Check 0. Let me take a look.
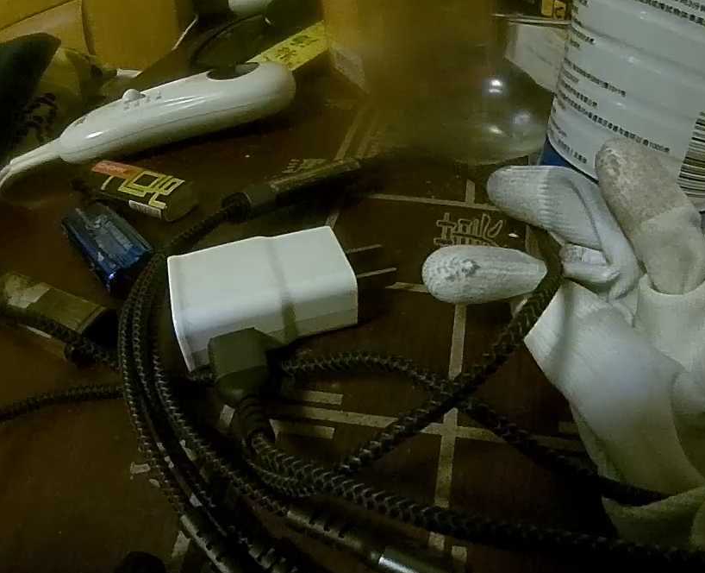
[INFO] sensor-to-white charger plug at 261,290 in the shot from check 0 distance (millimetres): 147
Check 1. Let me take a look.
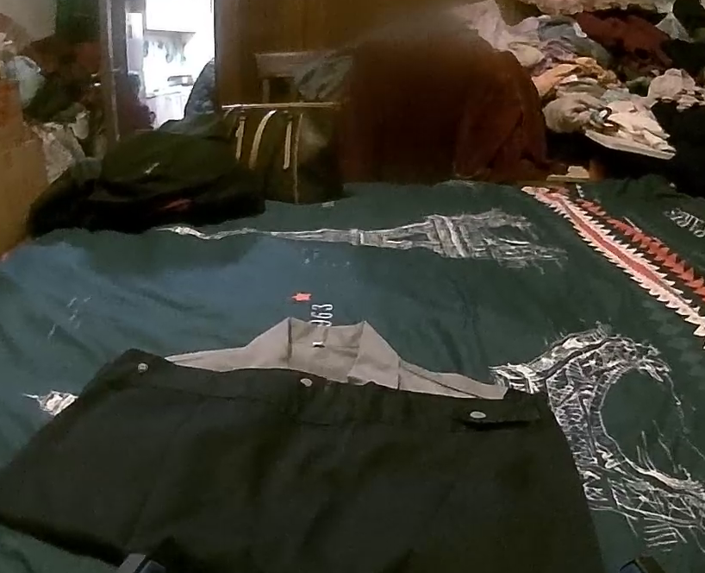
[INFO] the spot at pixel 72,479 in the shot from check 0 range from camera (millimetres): 128
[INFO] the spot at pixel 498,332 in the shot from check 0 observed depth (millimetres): 161
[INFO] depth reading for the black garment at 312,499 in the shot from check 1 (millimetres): 404
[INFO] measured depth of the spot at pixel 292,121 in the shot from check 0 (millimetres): 280
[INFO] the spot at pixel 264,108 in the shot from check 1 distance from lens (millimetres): 1295
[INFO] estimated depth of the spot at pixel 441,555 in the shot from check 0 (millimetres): 108
